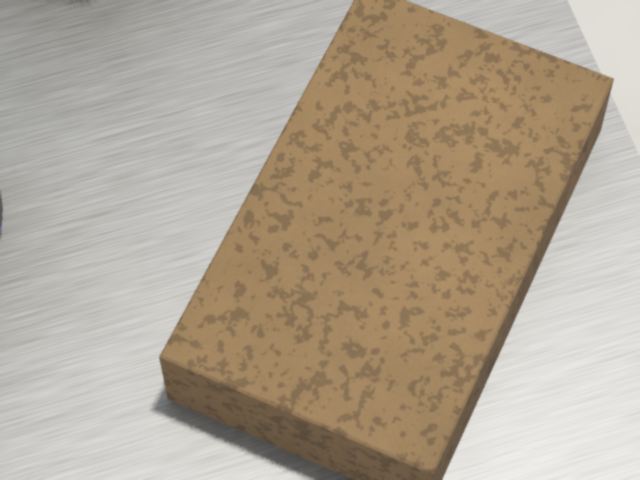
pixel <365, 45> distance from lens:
25.2 in
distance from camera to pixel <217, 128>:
26.3 in
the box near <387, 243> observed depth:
23.8 in
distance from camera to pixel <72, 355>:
24.6 in
